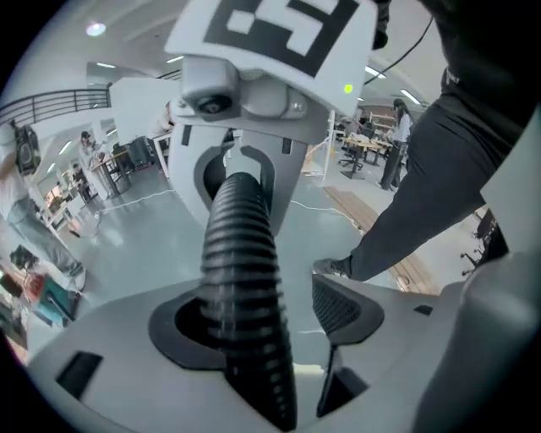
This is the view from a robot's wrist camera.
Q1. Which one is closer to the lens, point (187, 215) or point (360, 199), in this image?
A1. point (187, 215)

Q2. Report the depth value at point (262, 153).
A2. around 4.3 in

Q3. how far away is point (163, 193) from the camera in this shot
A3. around 57.6 in

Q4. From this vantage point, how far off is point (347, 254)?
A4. around 27.3 in

